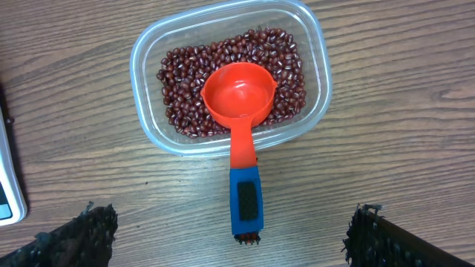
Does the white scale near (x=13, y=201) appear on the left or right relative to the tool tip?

left

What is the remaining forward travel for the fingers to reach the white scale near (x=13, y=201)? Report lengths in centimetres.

13.3

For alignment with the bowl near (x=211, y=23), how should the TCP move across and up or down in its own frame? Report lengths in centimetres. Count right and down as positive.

-2.1, -7.1

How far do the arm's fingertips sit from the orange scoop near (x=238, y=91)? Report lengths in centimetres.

16.2

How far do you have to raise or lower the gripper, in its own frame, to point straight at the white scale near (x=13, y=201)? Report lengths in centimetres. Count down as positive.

10.7

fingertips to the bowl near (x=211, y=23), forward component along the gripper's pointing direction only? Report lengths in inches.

5.9

